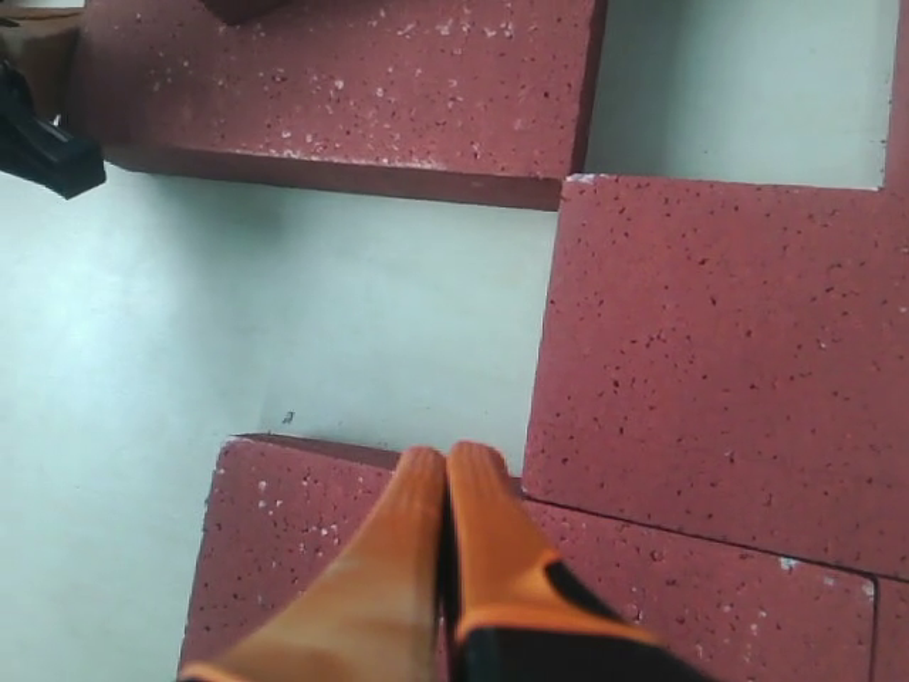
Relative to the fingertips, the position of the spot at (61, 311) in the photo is higher.
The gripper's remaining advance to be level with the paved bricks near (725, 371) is 11.0 centimeters.
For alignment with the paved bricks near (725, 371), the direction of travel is right.
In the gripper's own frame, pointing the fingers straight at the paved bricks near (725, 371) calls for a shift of 9.3 centimeters right and 2.9 centimeters down.
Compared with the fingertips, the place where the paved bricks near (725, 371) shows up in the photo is higher.
